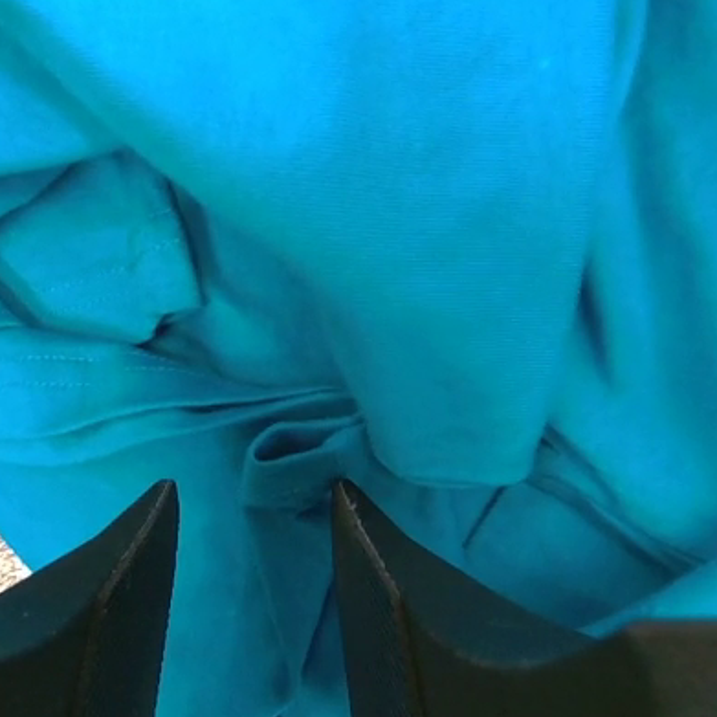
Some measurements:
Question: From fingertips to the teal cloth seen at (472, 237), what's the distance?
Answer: roughly 6.8 cm

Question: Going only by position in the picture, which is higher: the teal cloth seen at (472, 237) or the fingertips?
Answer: the teal cloth seen at (472, 237)

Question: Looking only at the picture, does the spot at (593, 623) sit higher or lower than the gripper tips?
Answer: lower

